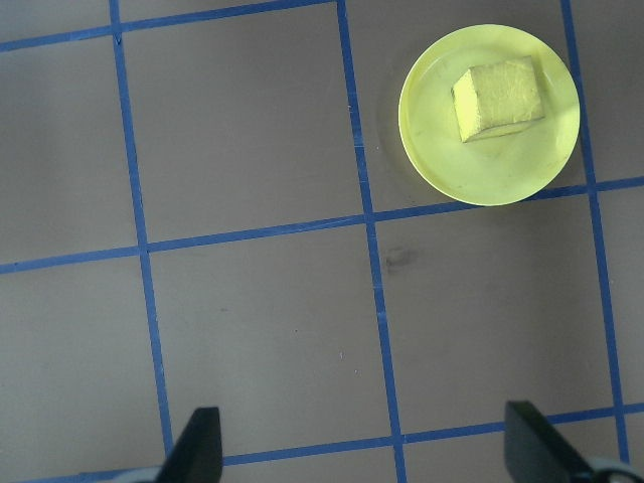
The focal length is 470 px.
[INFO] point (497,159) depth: 49.3 cm.
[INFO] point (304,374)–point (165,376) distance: 15.0 cm.
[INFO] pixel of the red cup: No red cup in this image.
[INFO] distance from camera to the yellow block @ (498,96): 44.8 cm.
